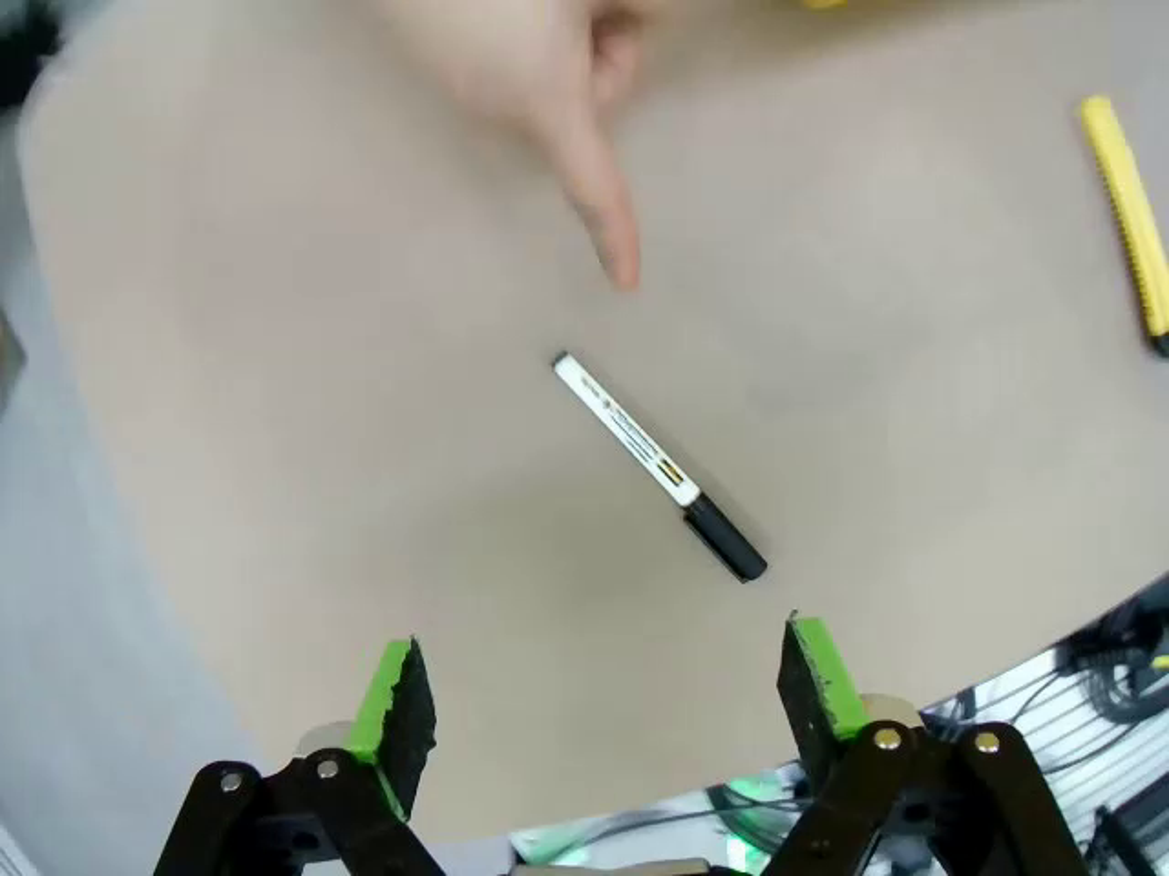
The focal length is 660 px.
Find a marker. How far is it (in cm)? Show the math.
Position in the image: (707, 521)
Edge pixels: (559, 356), (757, 576)
Size in the image = sqrt((757 - 559)^2 + (576 - 356)^2) = 296 px
True size: about 13.7 cm
Distance = focal length * true size / size in the image = 660 * 13.7 / 296 = 30.5 cm
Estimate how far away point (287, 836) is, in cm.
9.4
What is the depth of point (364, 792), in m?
0.095
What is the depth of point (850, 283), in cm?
27.4
